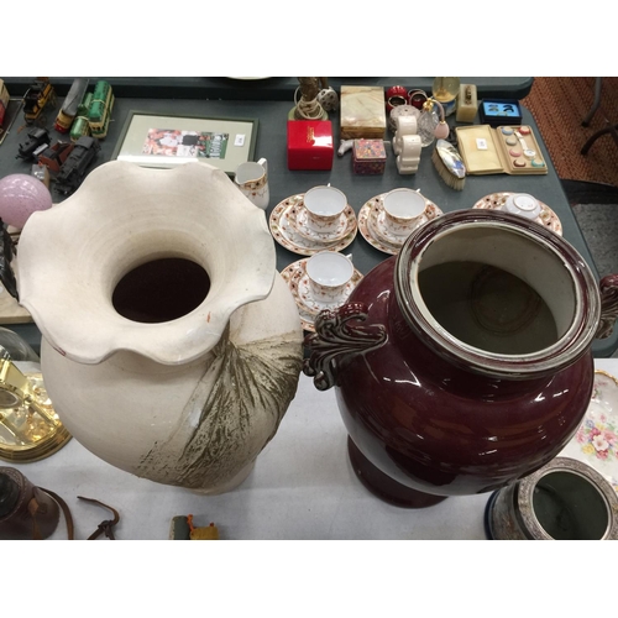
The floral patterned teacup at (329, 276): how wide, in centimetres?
The floral patterned teacup at (329, 276) measures 8.5 centimetres across.
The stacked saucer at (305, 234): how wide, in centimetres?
The stacked saucer at (305, 234) measures 14.7 centimetres across.
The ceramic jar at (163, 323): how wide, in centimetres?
The ceramic jar at (163, 323) measures 28.4 centimetres across.
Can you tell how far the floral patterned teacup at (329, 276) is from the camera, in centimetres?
In this image, the depth of the floral patterned teacup at (329, 276) is roughly 126.6 centimetres.
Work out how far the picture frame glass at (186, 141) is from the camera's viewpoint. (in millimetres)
The distance between the lens and the picture frame glass at (186, 141) is 1466 millimetres.
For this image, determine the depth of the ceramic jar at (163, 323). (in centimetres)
From the viewpoint of this photo, the ceramic jar at (163, 323) is 81.7 centimetres away.
